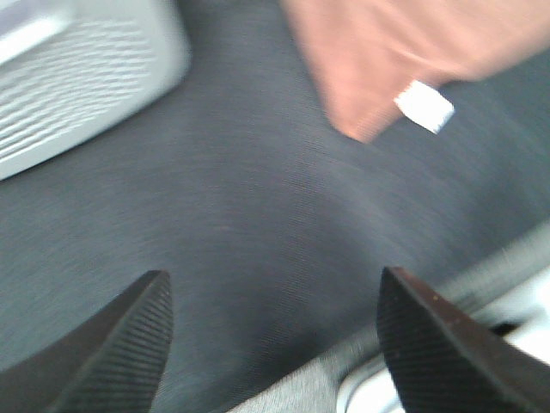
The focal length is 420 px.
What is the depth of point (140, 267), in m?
0.32
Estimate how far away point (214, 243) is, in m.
0.32
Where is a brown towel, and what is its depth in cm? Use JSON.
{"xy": [365, 47], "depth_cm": 35.6}
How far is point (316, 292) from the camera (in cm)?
30.9
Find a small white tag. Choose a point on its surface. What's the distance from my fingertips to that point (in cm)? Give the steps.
Where the fingertips would meet: at (273, 299), depth ≈ 12.1 cm
Small white tag: at (421, 102), depth ≈ 34.4 cm
Forward = object depth - fingertip depth = 34.4 - 12.1 = 22.3 cm
Right of the fingertips ≈ 11.9 cm
Down from the fingertips ≈ -10.0 cm
Total distance = √(forward² + right² + down²) = √(22.3² + 11.9² + (-10.0)²) = 27.2 cm
